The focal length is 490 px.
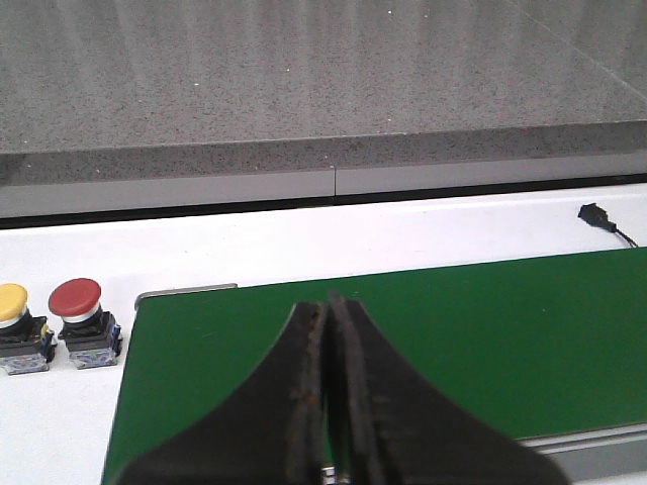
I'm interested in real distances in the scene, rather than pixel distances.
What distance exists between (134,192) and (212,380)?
0.992ft

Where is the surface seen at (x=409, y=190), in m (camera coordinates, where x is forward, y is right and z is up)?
(0.610, 0.105, 0.037)

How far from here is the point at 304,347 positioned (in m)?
0.093

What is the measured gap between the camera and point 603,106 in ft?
1.918

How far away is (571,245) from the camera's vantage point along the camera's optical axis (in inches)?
21.28

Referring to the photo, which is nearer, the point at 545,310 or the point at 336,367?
the point at 336,367

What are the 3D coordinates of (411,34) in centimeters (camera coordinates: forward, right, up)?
(77.8, 13.7, 28.9)

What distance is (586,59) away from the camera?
699 millimetres

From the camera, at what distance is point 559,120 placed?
55.7 cm

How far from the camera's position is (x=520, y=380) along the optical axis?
332 mm

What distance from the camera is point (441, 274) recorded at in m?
0.410

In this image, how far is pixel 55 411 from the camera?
393 mm

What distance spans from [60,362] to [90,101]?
319 millimetres

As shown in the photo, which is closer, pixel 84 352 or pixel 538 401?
pixel 538 401

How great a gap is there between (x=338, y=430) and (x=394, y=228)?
0.472 meters

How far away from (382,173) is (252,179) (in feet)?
0.501

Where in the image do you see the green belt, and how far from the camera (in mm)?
(455,334), 363 mm

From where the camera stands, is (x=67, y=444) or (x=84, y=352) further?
(x=84, y=352)
